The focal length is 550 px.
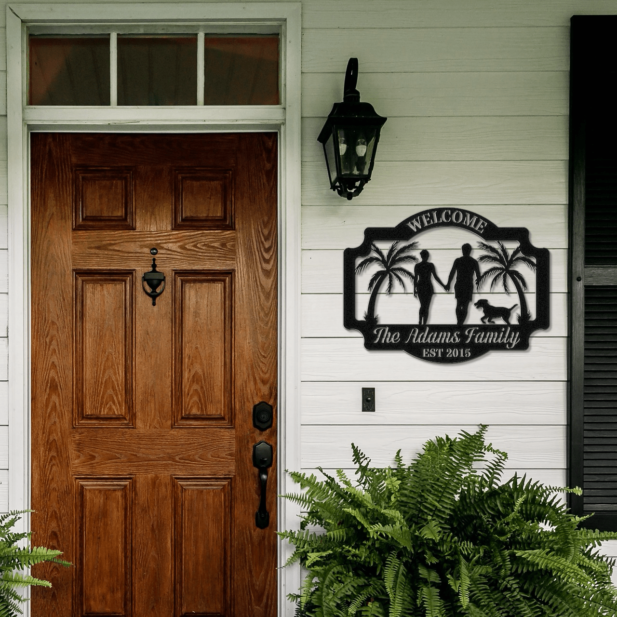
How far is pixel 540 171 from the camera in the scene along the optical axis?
6.64 ft

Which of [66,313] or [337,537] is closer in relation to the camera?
[337,537]

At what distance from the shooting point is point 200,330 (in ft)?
6.81

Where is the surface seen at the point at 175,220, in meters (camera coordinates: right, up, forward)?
(-0.50, 0.33, 2.07)

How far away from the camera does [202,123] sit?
2.01 metres

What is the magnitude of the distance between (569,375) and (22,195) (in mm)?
2098

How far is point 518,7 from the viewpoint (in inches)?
79.0

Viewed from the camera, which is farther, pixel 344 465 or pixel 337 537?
pixel 344 465

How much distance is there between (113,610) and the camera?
80.3 inches

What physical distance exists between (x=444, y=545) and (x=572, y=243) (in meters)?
1.16

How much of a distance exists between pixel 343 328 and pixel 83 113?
4.05 ft

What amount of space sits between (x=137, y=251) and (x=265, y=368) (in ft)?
2.13

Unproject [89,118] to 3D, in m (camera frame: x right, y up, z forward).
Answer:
(-0.80, 0.69, 2.00)

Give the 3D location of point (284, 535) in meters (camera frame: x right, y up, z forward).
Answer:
(-0.08, -0.73, 1.76)

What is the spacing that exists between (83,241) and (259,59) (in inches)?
37.3

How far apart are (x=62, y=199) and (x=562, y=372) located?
6.45 ft

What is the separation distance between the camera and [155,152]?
2.06 meters

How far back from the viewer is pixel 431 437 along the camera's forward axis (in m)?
2.00

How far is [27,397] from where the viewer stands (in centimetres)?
201

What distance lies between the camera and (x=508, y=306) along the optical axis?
2021mm
